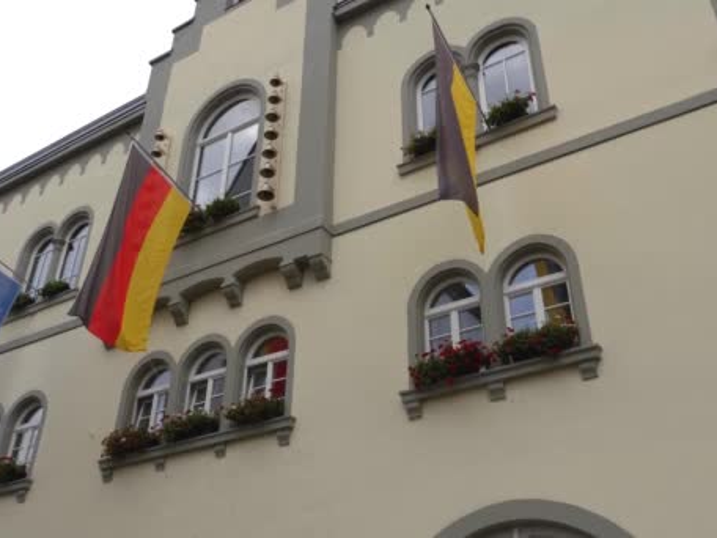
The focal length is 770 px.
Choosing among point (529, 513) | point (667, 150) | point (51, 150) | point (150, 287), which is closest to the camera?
point (529, 513)

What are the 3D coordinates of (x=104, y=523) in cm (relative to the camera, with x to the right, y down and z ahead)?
(-313, 313, 951)

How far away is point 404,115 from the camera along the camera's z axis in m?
10.4

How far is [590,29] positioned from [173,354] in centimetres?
677

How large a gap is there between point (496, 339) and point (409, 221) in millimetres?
2119

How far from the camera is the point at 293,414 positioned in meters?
8.76

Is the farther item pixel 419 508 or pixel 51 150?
pixel 51 150

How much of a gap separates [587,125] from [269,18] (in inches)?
253

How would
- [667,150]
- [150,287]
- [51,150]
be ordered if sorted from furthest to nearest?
[51,150], [150,287], [667,150]

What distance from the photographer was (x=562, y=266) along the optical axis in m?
7.99

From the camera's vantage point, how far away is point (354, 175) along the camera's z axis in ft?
33.9

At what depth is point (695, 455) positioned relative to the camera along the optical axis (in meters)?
6.25

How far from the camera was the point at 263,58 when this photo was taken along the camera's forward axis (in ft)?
40.9

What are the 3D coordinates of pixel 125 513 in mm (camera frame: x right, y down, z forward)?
(-2844, 2978, 9383)

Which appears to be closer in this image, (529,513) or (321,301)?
(529,513)

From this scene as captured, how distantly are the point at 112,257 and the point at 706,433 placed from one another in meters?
6.82

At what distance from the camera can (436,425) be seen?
767 centimetres

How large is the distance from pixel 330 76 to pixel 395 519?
21.8ft

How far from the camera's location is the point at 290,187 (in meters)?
10.6

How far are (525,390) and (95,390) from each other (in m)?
6.47

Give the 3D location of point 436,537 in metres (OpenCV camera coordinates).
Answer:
(0.72, 2.47, 7.08)

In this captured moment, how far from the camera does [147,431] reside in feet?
32.2

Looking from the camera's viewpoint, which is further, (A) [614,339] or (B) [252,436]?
(B) [252,436]
